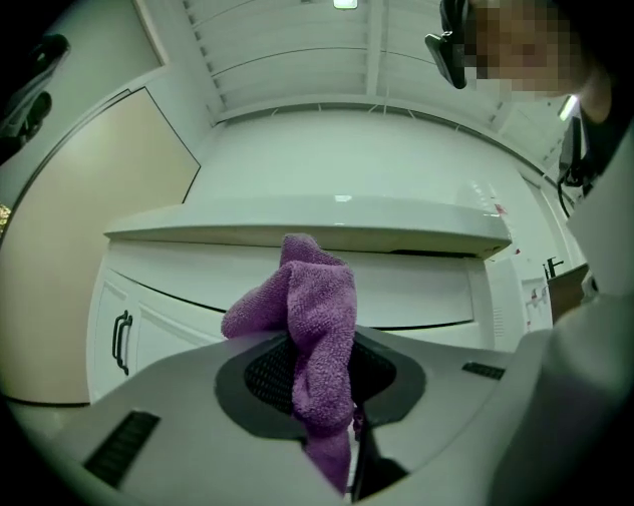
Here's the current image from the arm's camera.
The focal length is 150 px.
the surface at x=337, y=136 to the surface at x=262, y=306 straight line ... 58.2 inches.
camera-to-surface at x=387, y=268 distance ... 7.2 inches.
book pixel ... Not found.
